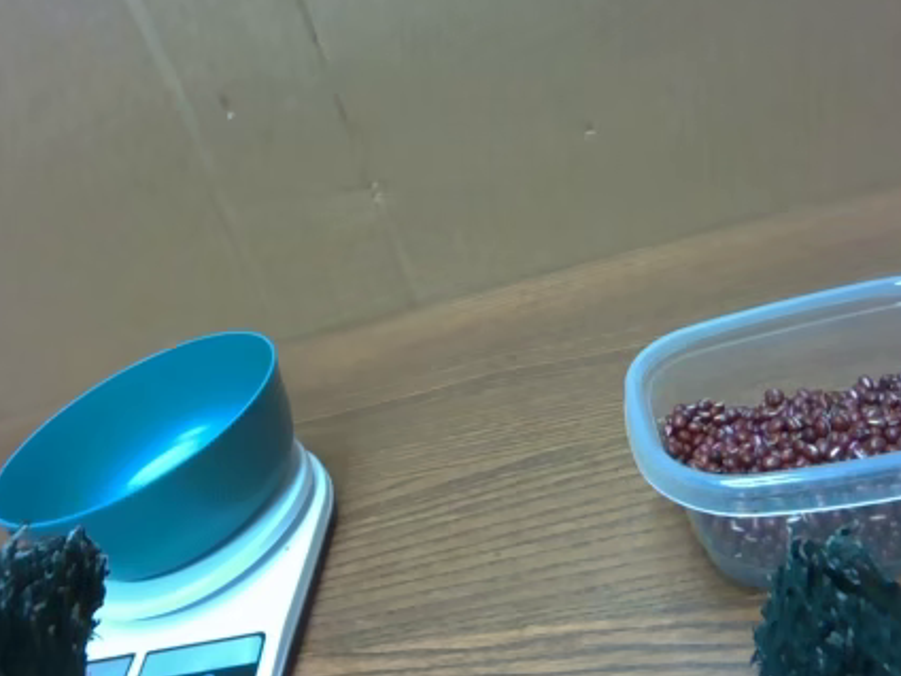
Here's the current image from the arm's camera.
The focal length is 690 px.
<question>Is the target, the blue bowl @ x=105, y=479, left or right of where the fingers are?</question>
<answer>left</answer>
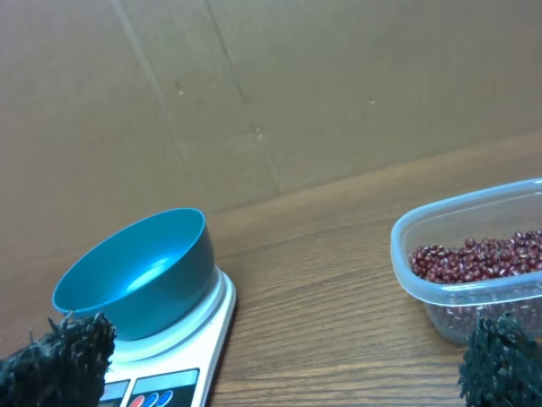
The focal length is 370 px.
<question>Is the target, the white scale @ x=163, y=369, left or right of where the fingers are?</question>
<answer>left</answer>
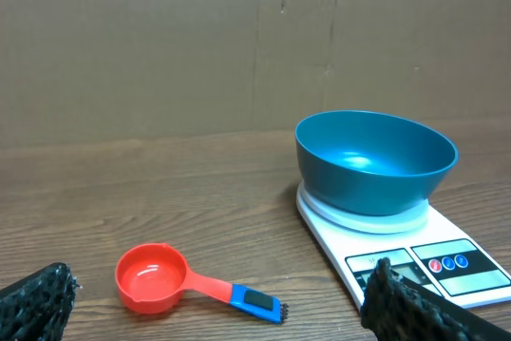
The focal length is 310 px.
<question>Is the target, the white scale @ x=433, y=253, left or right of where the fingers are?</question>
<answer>right</answer>
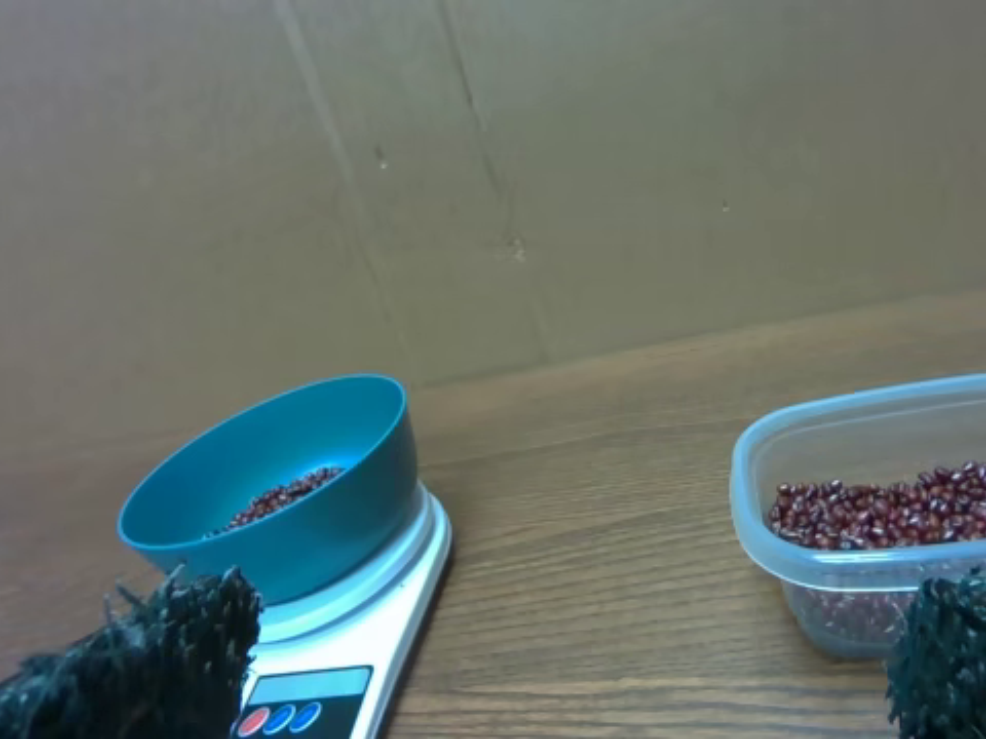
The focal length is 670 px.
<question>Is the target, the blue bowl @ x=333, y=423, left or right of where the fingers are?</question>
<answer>left</answer>
